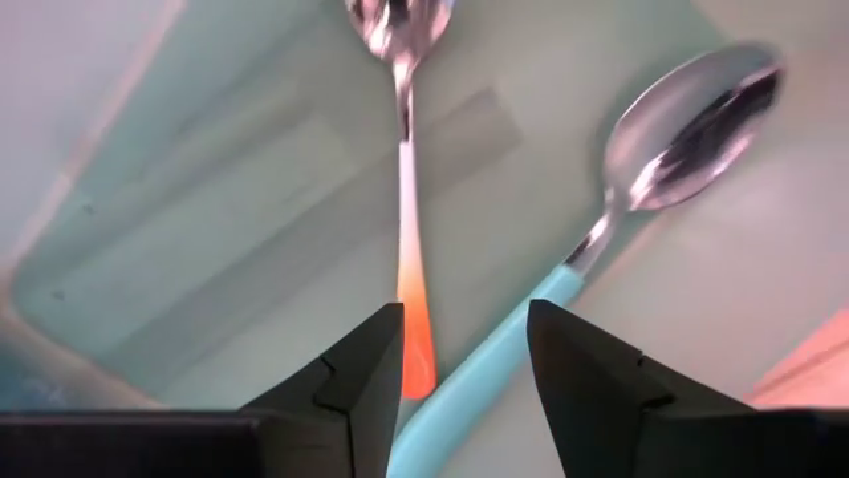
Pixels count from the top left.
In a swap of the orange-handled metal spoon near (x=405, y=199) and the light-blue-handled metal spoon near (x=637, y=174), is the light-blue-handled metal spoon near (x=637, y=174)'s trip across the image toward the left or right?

Left.

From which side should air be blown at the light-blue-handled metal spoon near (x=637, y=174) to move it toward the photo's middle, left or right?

Right.

